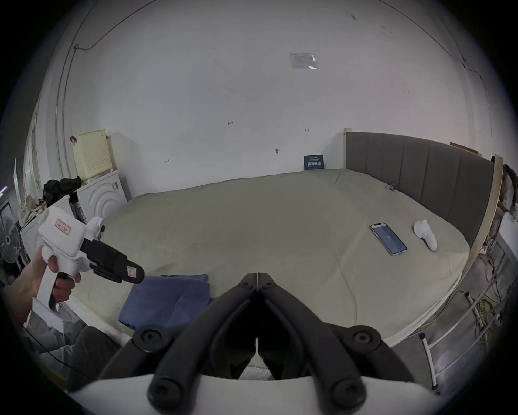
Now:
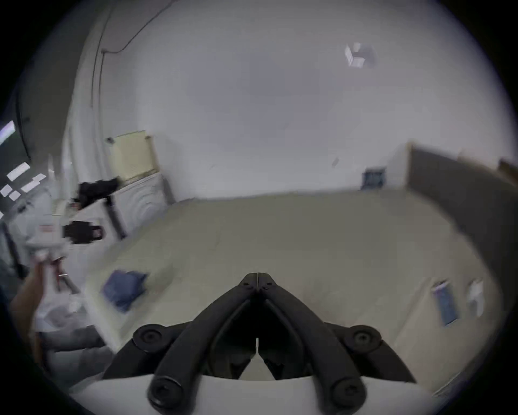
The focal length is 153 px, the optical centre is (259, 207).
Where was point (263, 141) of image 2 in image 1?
[212, 135]
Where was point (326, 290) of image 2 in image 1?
[264, 237]
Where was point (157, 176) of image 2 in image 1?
[115, 173]
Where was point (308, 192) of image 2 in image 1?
[254, 178]
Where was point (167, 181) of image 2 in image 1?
[125, 178]
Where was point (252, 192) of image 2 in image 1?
[203, 182]
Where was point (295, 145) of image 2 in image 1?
[241, 137]
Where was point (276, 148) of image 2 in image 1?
[223, 140]
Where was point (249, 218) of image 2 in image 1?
[200, 200]
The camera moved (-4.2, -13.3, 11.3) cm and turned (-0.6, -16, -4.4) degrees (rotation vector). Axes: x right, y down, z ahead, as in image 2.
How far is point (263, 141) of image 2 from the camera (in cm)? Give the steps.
Same point in image 1: (212, 135)
Lens distortion: too large to triangulate
Depth ≈ 105.6 cm
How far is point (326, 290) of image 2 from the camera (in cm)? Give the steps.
Same point in image 1: (264, 237)
Lens distortion: too large to triangulate
Depth ≈ 36.5 cm
